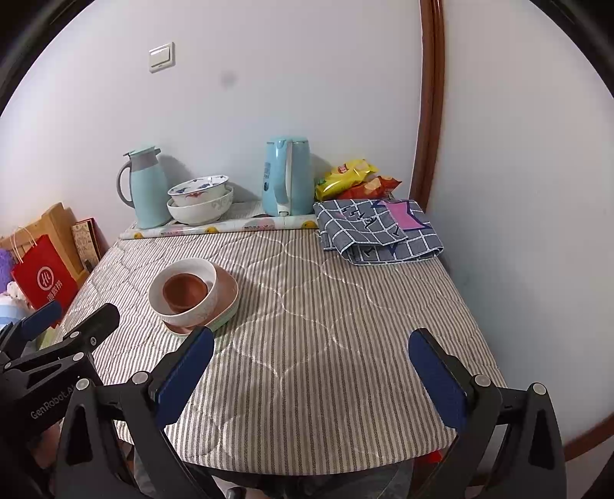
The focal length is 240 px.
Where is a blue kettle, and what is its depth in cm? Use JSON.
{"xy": [286, 153], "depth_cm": 47.4}
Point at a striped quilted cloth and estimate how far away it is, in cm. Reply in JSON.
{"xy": [310, 383], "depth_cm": 28.2}
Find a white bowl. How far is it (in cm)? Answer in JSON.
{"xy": [201, 213], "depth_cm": 53.3}
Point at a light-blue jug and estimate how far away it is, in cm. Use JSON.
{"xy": [150, 196], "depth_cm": 54.0}
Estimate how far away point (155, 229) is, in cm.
54.5
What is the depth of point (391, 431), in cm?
22.3
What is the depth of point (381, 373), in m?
0.290
